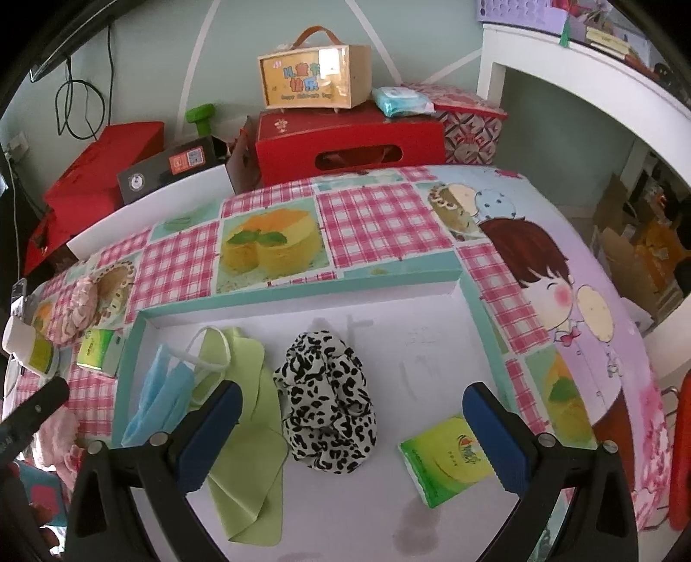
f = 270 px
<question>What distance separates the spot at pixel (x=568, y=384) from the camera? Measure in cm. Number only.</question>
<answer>15.9</answer>
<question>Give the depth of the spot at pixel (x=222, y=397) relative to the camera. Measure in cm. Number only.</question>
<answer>8.6</answer>
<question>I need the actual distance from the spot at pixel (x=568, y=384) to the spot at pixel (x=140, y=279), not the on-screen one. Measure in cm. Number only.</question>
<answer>46.0</answer>
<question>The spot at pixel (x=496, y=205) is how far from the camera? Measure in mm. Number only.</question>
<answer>283</answer>
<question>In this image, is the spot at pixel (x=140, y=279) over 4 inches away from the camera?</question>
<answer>Yes.</answer>
